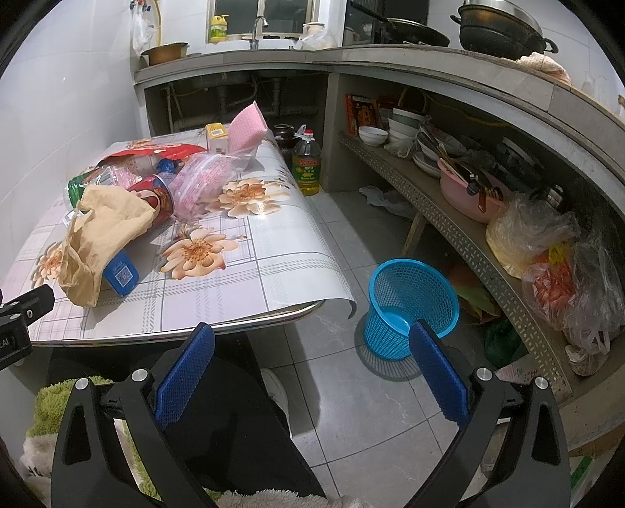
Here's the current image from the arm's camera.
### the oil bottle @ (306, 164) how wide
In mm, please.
149

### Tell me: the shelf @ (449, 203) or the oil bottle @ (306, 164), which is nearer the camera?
shelf

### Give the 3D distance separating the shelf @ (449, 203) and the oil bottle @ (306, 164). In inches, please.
29.6

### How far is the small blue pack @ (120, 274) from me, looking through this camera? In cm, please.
17.8

